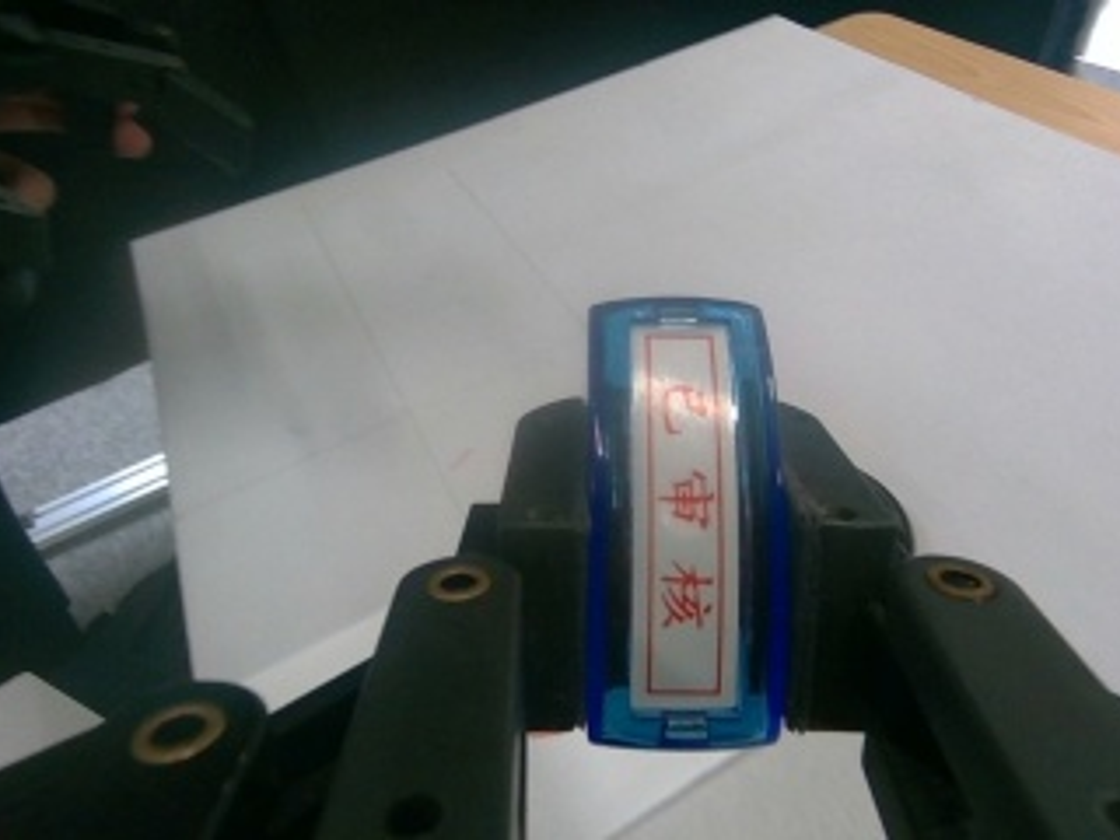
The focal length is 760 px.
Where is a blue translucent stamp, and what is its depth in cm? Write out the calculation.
Pixel: (691, 551)
Edges: (687, 299), (687, 747)
Apparent span = 747 - 299 = 448 px
True span ≈ 5.3 cm
Depth = focal length × true span / apparent span = 760 × 5.3 / 448 = 9.0 cm
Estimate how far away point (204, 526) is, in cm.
31.3
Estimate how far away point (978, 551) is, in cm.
25.6
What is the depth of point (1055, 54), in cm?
142.7
